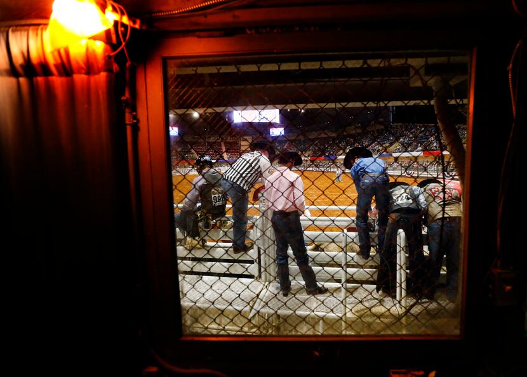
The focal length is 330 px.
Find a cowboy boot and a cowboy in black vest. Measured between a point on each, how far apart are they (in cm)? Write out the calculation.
Cowboy boot: at (284, 279), depth ≈ 402.4 cm
Cowboy in black vest: at (411, 224), depth ≈ 408.7 cm
Difference in the image plane ≈ 170.1 cm
Depth difference = 408.7 - 402.4 = 6.3 cm
Straight-line distance = √(difference in the image plane² + depth difference²) = √(170.1² + 6.3²) = 170.2 cm
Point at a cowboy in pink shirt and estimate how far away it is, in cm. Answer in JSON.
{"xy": [289, 222], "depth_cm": 399.9}
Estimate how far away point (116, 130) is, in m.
2.142
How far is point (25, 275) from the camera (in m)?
2.181
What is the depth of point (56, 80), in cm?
212.0
